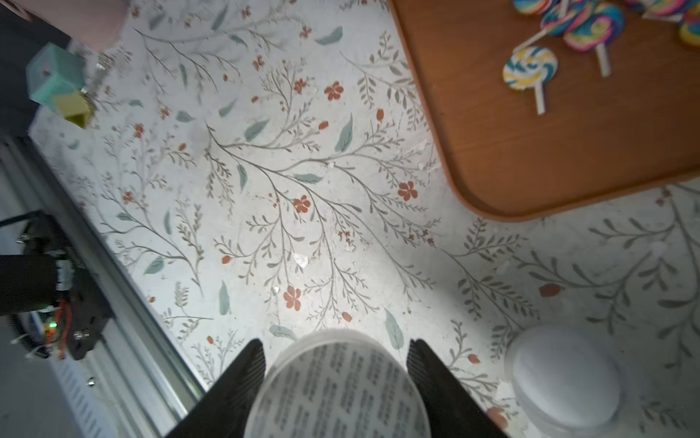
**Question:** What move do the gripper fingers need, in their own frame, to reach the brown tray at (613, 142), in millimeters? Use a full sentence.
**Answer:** The end effector reaches the brown tray with its fingertips after moving 156 millimeters right, 60 millimeters up and 81 millimeters forward.

